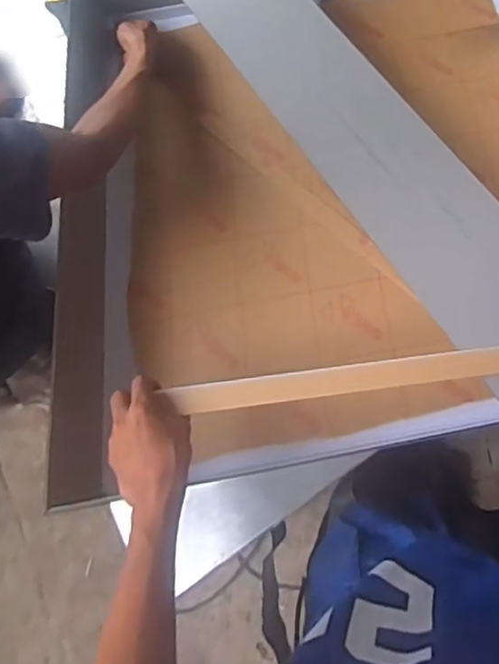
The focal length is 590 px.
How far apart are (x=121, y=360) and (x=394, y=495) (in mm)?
393

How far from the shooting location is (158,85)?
2.953 feet

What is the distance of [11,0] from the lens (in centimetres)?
103.4

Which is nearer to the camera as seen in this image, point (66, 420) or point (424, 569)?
point (424, 569)

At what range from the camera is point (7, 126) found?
21.14 inches

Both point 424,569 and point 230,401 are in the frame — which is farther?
point 230,401

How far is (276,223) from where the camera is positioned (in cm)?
86.6

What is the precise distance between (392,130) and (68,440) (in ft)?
1.706

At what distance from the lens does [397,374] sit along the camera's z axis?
0.655 metres

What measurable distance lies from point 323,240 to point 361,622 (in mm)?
500

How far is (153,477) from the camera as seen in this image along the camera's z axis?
0.641 m

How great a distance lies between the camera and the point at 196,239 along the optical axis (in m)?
0.880

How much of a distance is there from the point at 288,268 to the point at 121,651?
468 mm

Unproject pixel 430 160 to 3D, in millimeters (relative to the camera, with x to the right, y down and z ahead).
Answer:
(224, -213, 674)

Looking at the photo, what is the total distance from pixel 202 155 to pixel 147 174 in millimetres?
88

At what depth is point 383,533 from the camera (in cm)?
63.8

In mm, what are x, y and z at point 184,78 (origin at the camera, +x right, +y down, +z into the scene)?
(-106, -415, 903)

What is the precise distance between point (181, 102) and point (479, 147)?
0.484 m

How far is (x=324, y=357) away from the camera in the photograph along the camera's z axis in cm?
81.8

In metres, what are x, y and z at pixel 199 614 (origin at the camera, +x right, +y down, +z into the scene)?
(-0.078, 0.538, 1.462)
